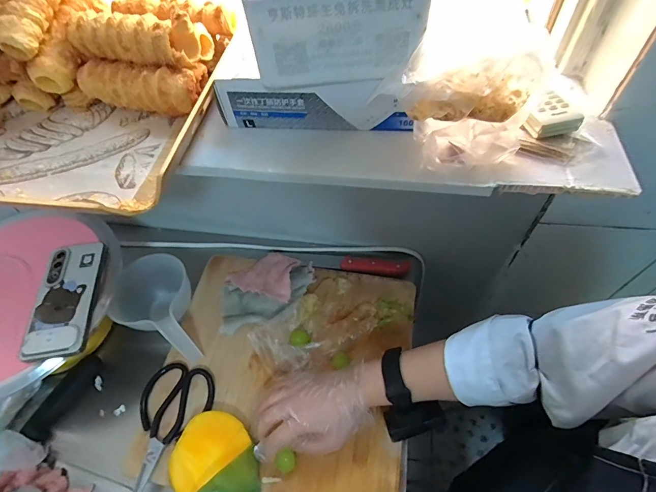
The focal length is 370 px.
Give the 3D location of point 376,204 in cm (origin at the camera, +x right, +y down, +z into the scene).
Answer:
(7.6, -6.5, 58.0)

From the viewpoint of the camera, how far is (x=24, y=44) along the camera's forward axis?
384 mm

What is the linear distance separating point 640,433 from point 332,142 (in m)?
0.365

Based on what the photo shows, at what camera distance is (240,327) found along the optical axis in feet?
1.859

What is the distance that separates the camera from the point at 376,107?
1.231ft

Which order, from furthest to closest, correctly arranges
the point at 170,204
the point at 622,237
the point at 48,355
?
1. the point at 170,204
2. the point at 622,237
3. the point at 48,355

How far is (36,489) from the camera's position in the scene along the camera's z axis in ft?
1.543

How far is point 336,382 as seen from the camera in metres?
0.456

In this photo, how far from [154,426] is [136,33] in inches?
18.84

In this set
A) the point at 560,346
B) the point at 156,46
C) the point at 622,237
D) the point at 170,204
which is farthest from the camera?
the point at 170,204

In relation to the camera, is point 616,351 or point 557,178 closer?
point 616,351

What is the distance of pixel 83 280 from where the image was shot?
19.65 inches

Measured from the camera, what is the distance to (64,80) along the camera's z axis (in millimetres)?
421

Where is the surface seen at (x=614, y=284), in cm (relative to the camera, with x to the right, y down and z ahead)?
(48.2, 6.5, 62.4)

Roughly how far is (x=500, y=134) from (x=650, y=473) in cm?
27.2

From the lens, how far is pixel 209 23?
1.447 ft

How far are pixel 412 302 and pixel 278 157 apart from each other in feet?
1.004

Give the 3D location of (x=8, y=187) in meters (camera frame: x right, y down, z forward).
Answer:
(-0.330, -0.060, 0.385)

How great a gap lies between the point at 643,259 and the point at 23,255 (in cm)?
93.6

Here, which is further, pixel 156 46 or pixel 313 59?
pixel 156 46

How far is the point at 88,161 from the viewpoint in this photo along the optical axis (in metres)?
0.402

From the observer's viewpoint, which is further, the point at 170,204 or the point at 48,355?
the point at 170,204

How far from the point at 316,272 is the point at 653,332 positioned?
16.88 inches
